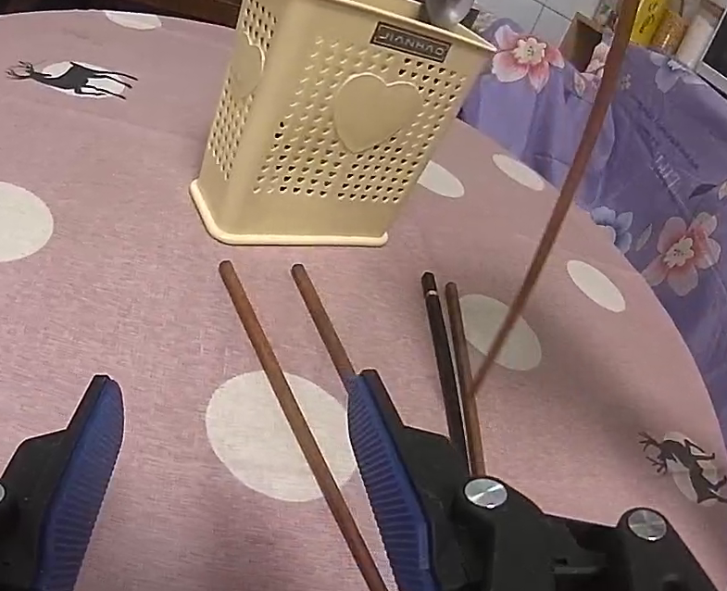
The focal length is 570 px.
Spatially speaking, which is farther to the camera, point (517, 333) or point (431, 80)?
point (517, 333)

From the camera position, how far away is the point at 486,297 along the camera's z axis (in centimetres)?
40.9

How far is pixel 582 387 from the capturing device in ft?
1.238

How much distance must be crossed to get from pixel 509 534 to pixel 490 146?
658 mm

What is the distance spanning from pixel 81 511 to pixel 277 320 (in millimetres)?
217

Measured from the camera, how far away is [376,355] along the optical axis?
311mm

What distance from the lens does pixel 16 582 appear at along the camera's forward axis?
5.8cm

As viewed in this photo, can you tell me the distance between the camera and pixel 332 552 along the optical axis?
0.698 feet

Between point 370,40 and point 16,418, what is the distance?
0.241 meters

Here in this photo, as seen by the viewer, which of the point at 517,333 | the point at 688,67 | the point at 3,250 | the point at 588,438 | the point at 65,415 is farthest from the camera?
the point at 688,67

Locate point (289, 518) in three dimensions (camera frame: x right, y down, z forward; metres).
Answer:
(-0.026, 0.090, 0.216)

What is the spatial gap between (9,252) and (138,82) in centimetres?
25.3

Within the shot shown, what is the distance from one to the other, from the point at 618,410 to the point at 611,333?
97 millimetres

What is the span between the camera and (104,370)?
0.225 metres

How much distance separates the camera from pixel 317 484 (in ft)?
0.769

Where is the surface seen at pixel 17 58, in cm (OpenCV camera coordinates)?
(-28.7, -20.1, 38.6)

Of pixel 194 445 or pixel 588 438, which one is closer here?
pixel 194 445

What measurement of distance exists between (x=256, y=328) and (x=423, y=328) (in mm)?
113

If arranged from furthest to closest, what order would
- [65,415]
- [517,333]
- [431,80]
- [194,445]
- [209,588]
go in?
[517,333] → [431,80] → [194,445] → [65,415] → [209,588]

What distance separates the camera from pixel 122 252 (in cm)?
28.2

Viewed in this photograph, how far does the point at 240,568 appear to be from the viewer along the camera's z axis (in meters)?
0.191

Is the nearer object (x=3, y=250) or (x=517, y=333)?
(x=3, y=250)

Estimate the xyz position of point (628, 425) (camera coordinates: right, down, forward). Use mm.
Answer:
(193, 94, 369)
